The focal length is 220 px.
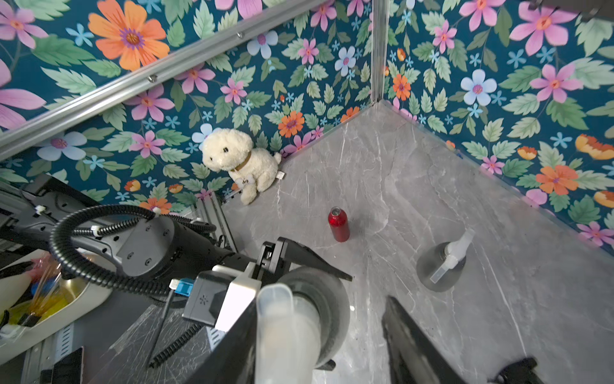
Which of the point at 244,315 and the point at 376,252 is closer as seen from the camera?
the point at 244,315

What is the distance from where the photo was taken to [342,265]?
0.559 m

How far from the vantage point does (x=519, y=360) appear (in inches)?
15.95

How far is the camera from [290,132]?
78.4 centimetres

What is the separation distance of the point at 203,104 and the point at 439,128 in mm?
713

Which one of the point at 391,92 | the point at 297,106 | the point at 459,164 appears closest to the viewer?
the point at 459,164

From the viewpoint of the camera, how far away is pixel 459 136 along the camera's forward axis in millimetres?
655

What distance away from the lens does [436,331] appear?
45.4 centimetres

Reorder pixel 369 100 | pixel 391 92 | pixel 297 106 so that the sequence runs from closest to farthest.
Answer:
pixel 297 106 → pixel 391 92 → pixel 369 100

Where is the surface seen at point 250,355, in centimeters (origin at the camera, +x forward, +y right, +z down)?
(8.1, -2.5, 5.9)

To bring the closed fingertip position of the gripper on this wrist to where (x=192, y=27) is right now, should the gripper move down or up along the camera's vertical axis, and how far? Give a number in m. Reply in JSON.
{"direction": "up", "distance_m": 0.371}

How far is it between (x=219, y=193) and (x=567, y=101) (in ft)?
3.043

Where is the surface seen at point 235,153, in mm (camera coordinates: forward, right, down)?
(615, -232, -91)

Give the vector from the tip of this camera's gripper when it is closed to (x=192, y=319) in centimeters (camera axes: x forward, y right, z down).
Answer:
(6.1, -9.1, 3.9)

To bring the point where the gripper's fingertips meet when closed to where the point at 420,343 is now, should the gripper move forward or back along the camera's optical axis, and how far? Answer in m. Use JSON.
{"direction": "back", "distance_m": 0.026}

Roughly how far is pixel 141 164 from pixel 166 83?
226 millimetres

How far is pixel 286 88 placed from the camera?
0.674 meters

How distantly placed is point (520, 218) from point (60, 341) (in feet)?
4.079

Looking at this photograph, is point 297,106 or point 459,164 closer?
point 459,164

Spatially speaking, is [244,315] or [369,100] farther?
[369,100]

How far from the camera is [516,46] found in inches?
17.33

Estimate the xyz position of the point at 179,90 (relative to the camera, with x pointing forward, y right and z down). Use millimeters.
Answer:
(525, -337, -222)

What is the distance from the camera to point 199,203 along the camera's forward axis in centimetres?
74.5

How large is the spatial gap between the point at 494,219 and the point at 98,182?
3.361ft

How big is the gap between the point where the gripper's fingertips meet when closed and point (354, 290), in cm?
47.4

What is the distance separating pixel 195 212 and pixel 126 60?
437 mm

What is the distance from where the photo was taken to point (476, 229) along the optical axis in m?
0.547
